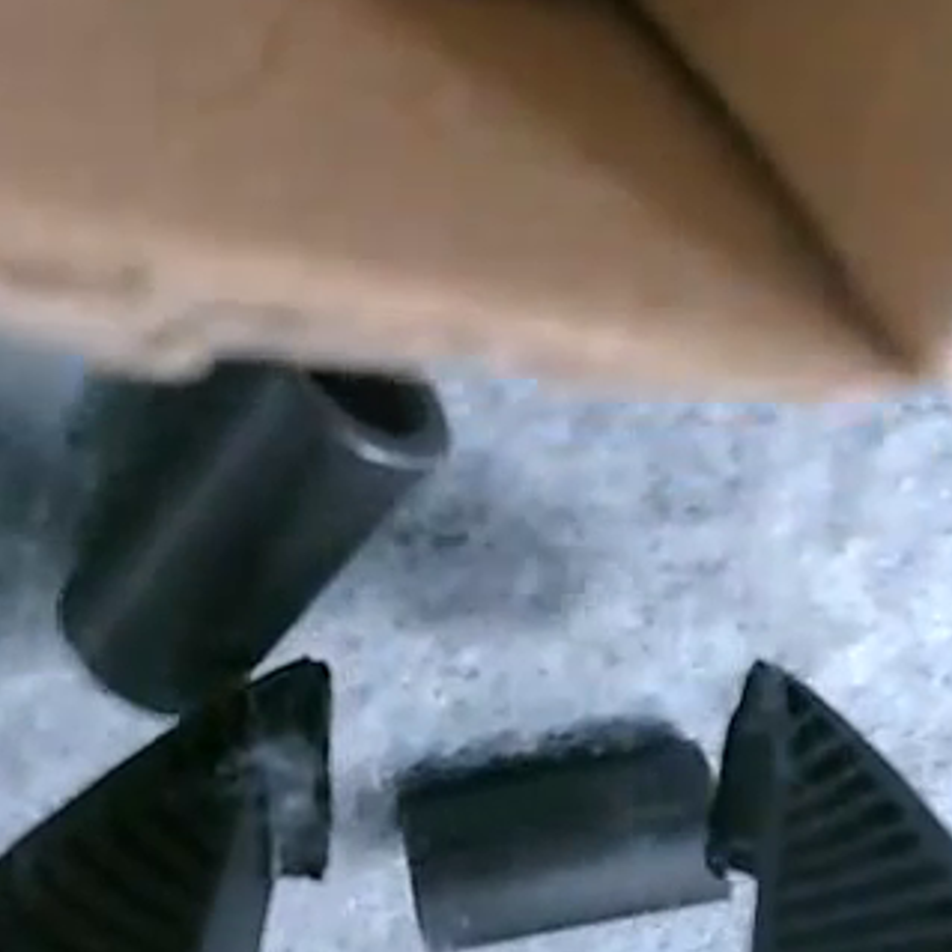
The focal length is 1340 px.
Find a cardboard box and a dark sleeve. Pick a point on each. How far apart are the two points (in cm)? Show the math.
Cardboard box: pixel (183, 67), depth ≈ 6.1 cm
Dark sleeve: pixel (562, 834), depth ≈ 14.0 cm
Difference across the image ≈ 6.2 cm
Depth difference = 14.0 - 6.1 = 7.9 cm
Total distance = √(difference across the image² + depth difference²) = √(6.2² + 7.9²) = 10.0 cm
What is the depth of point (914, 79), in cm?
6.0
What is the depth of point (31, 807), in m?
0.142
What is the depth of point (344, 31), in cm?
6.9
